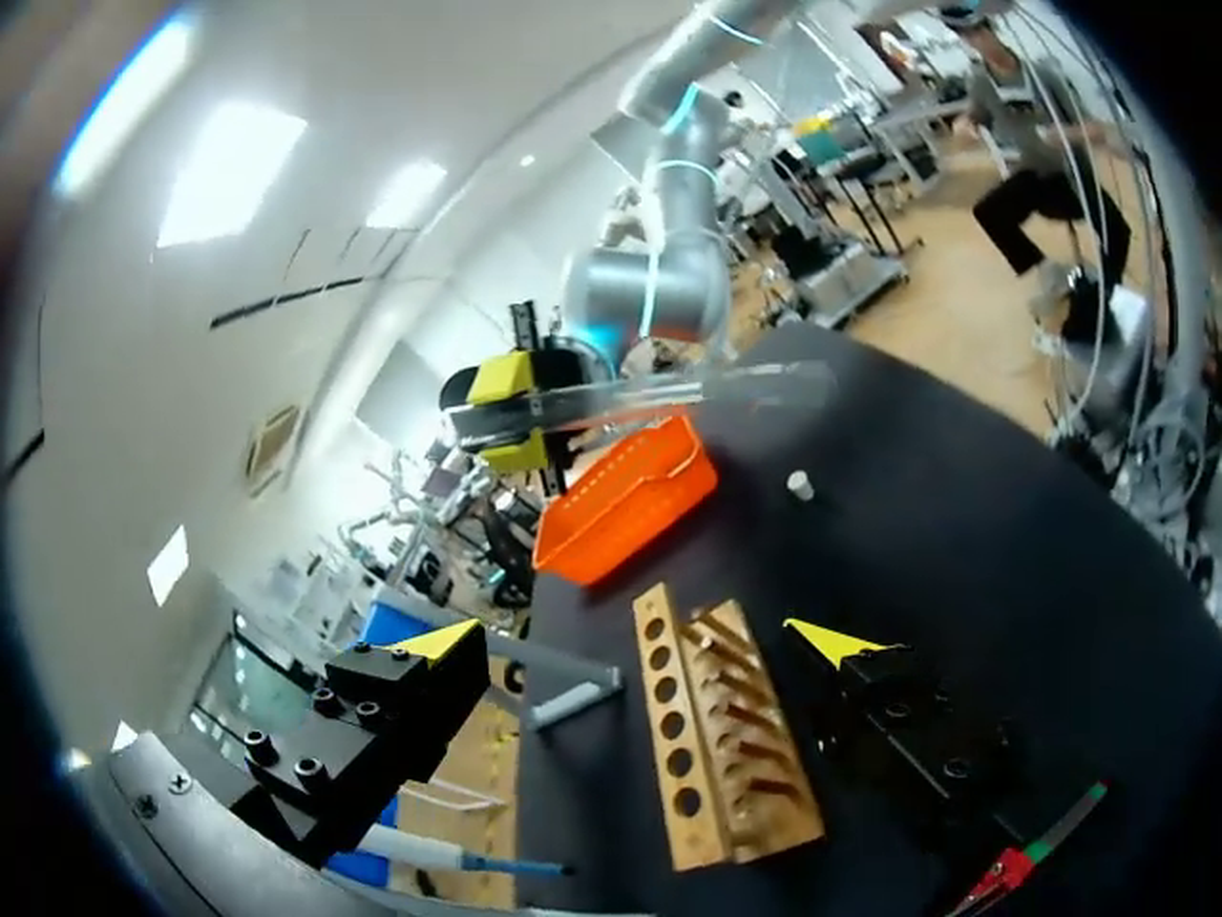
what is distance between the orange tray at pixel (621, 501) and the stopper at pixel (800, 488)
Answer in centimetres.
22.0
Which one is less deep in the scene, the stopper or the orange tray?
stopper
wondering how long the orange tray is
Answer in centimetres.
31.5
